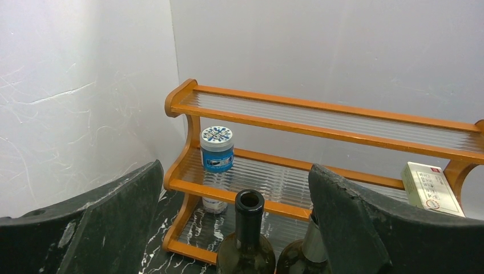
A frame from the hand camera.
| the small box seen at <431, 195> L/R of the jaws | right |
| the dark bottle seen at <246, 256> offset from gripper (L/R) | right: 0.5 in |
| left/right shift for the blue-labelled jar seen at <216, 135> | left: 1.5 in |
| viewer distance to the dark bottle seen at <246, 256> | 10.8 in |
| the blue-labelled jar seen at <216, 135> forward distance from tips along the approach axis | 8.5 in |
